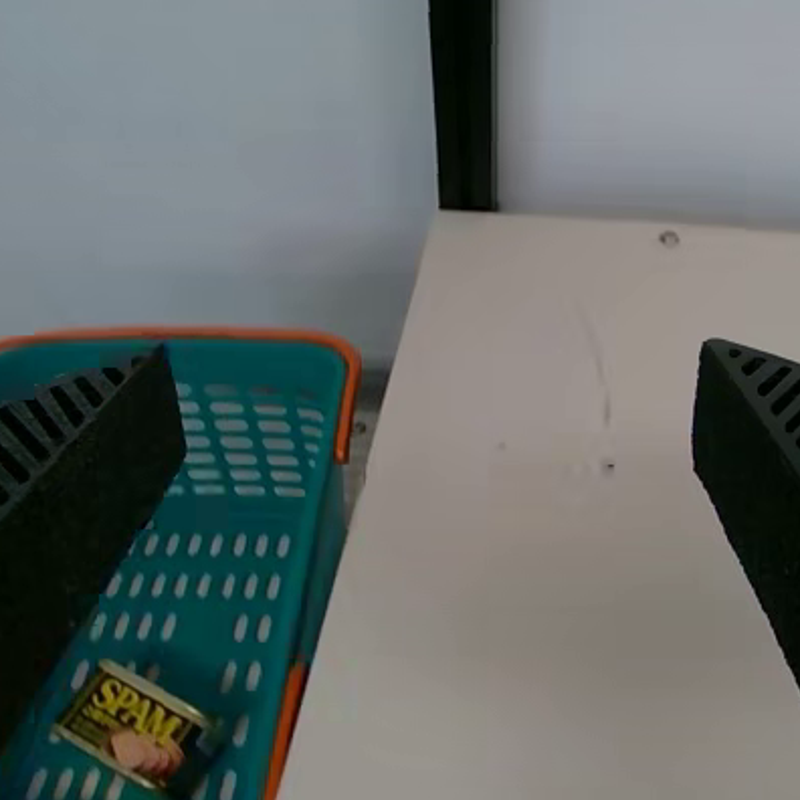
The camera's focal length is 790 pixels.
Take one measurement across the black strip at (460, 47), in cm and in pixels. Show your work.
Actual size: about 3.9 cm
Endpoints: (433, 47), (493, 47)
Size in pixels = 493 - 433 = 60 px
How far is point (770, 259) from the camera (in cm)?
54.0
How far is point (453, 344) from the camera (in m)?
0.48
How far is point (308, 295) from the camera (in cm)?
72.1
